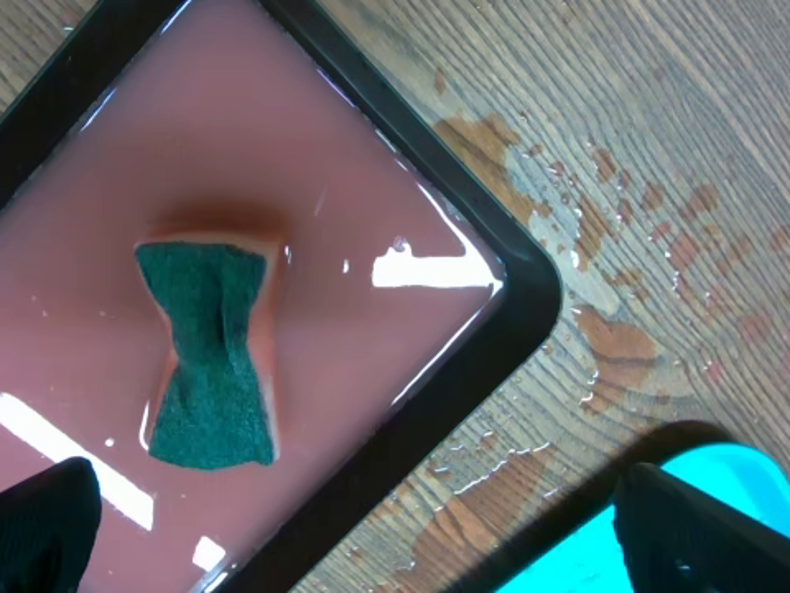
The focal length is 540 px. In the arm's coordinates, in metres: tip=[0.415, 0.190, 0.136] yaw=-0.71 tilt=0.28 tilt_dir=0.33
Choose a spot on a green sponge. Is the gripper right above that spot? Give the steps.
Green sponge: at (213, 435)
Where the gripper would land: (310, 310)
Error right in the picture ≈ -0.039 m
Error up in the picture ≈ -0.042 m
Picture right, in the arm's axes = (cos(yaw), sin(yaw)) = (cos(-0.71), sin(-0.71)) = (0.758, -0.652)
Picture up, in the arm's axes = (-sin(yaw), cos(yaw)) = (0.652, 0.758)
Move = error right · picture right + error up · picture up = -0.039 · (0.758, -0.652) + (-0.042) · (0.652, 0.758) = (-0.057, -0.006) m
New position = tip + move = (0.415, 0.190) + (-0.057, -0.006) = (0.358, 0.184) m
Distance to move = √((-0.057)² + (-0.006)²) = 0.057 m
Lined up (within 0.02 m)? 0.057 ≥ 0.02, so no
